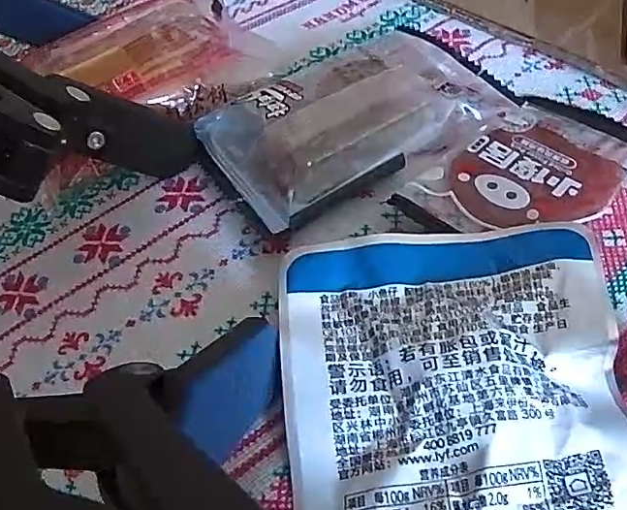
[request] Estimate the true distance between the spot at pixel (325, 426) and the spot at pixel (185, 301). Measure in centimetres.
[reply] Around 5.5 cm, point to point.
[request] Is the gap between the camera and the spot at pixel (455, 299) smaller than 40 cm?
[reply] yes
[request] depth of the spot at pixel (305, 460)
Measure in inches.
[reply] Its depth is about 5.8 in.
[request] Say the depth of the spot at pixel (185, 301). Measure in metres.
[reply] Around 0.185 m.
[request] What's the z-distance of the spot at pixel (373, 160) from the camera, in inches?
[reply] The spot at pixel (373, 160) sits about 7.7 in away.
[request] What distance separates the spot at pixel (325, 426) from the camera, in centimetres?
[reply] Depth: 15.0 cm.
